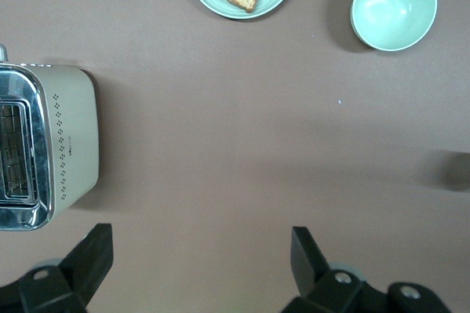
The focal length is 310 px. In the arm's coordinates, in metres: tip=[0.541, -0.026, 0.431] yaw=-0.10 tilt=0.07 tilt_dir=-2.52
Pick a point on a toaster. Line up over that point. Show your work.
Toaster: pixel (38, 108)
Spot straight below the gripper: (227, 130)
Gap right in the picture ≈ -0.259 m
Gap up in the picture ≈ 0.058 m
Picture right, in the arm's axes = (cos(yaw), sin(yaw)) = (cos(-0.10), sin(-0.10)) = (0.995, -0.100)
Picture up, in the arm's axes = (-sin(yaw), cos(yaw)) = (0.100, 0.995)
Move = gap right × picture right + gap up × picture up = -0.259 × (0.995, -0.100) + 0.058 × (0.100, 0.995) = (-0.252, 0.084) m
Goal = tip + move = (0.541, -0.026) + (-0.252, 0.084) = (0.289, 0.058) m
Distance to move = √((-0.252)² + 0.084²) = 0.266 m
Lined up before moving (within 0.02 m)? 0.266 ≥ 0.02, so no
